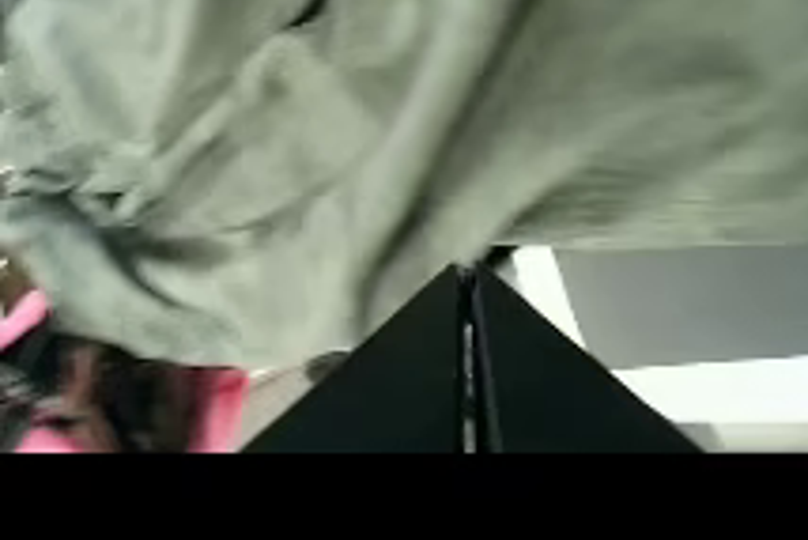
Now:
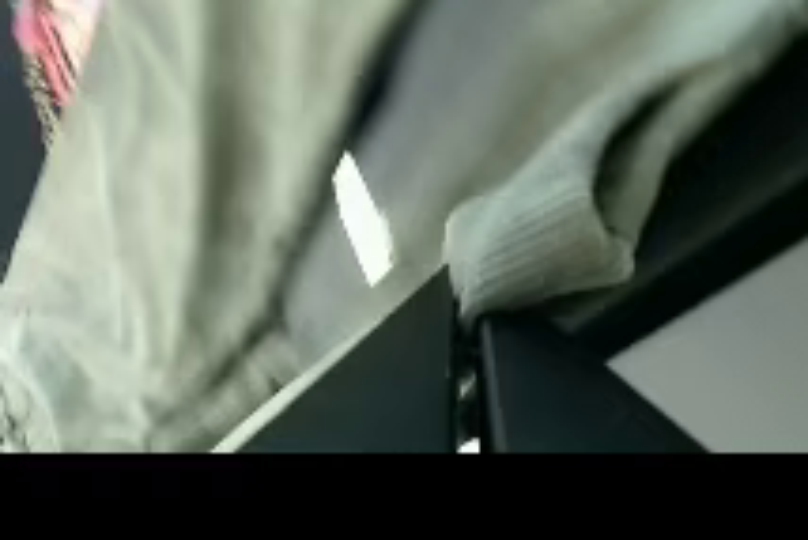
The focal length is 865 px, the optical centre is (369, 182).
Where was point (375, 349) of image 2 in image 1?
on the gripper
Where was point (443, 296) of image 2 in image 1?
on the gripper
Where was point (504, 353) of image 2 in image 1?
on the gripper
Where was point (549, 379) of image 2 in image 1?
on the gripper
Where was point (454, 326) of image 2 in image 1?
on the gripper
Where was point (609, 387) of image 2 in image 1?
on the gripper
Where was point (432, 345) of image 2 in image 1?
on the gripper
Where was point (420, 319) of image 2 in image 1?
on the gripper
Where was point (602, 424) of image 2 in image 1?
on the gripper
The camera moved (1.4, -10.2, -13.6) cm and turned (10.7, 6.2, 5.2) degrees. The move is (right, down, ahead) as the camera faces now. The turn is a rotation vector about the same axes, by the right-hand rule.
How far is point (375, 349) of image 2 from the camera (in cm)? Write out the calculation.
Same point in image 1: it moves with the camera, so can't triangulate
Depth by eye ≈ 12.6 cm
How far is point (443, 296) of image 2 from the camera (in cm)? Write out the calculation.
Same point in image 1: it moves with the camera, so can't triangulate
Depth by eye ≈ 14.7 cm
